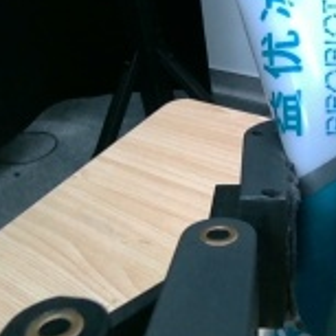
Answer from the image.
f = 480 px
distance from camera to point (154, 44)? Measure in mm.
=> 1516
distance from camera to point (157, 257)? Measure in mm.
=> 402
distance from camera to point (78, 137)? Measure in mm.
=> 1791
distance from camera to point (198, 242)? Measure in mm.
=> 71
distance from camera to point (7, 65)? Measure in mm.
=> 1484
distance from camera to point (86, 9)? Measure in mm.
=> 1585
